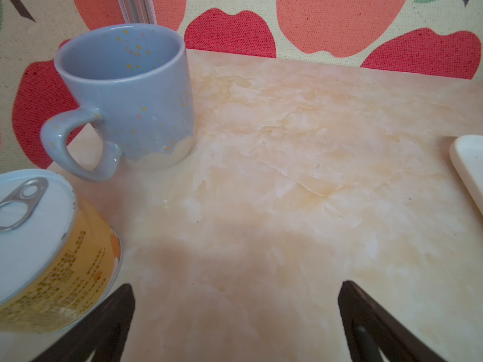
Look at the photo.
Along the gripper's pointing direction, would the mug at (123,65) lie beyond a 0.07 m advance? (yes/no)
Yes

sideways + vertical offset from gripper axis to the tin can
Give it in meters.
To face the tin can head-on, the hand should translate 0.098 m to the left and 0.014 m up.

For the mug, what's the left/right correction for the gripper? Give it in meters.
The side offset from the fingertips to the mug works out to 0.103 m to the left.

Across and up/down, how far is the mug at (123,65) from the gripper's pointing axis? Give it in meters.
The in-plane displacement from the gripper axis to the mug at (123,65) amounts to 0.103 m to the left and 0.090 m up.

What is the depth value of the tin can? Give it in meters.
From the look of it, the tin can is 0.100 m from the camera.

